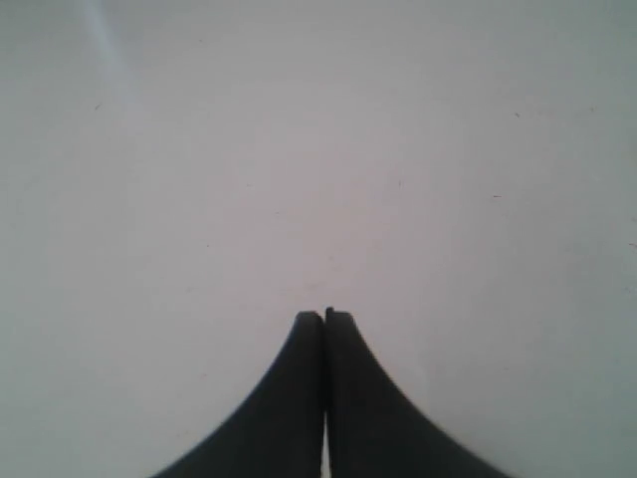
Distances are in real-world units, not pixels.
Prompt: For the log: distance between the spot at column 566, row 365 and the spot at column 224, row 257?
Response: Roughly 192 millimeters.

Prompt: i need the depth for the spot at column 520, row 403
Response: Estimated at 222 millimeters.

Prompt: Which is nearest the camera out of the spot at column 548, row 443 and the spot at column 246, row 291?
Response: Pretty sure it's the spot at column 548, row 443.

Prompt: Looking at this photo, what's the depth of the spot at column 224, row 257?
Response: Somewhere near 301 millimeters.

Prompt: Along the viewing direction, how far away is the spot at column 177, row 371?
Response: Maybe 248 millimeters.

Prompt: Tell me the distance between the spot at column 548, row 443 and the spot at column 136, row 165.
Response: Somewhere around 320 millimeters.

Prompt: Tell me if the spot at column 136, row 165 is farther away than the spot at column 566, row 365. Answer yes or no.
Response: Yes

